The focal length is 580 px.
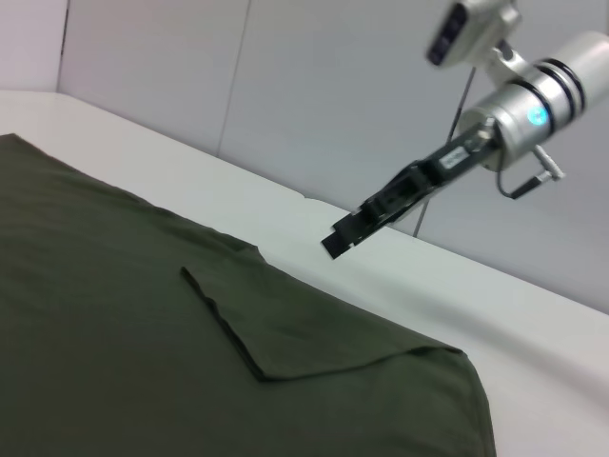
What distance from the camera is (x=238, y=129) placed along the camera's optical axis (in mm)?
1007

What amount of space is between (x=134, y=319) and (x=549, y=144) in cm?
60.1

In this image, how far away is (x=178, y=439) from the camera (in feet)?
1.122

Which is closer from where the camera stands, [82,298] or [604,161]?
[82,298]

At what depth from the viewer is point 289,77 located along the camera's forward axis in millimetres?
943

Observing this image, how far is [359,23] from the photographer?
0.875 meters

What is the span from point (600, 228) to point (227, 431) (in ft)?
2.048

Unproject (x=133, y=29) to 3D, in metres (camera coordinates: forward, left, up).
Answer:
(1.052, 0.295, 0.366)

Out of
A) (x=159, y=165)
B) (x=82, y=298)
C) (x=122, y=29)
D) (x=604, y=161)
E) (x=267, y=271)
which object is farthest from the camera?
(x=122, y=29)

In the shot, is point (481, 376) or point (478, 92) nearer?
point (481, 376)

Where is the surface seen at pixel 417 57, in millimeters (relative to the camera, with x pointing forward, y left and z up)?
(844, -173, 253)

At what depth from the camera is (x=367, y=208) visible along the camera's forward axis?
19.30 inches

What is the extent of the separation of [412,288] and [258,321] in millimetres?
248

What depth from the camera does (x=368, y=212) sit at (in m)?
0.491

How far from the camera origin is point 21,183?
663 millimetres

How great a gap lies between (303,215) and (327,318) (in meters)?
0.329

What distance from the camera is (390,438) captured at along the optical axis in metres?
0.396

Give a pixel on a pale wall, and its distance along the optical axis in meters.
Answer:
(314,86), 0.925 meters
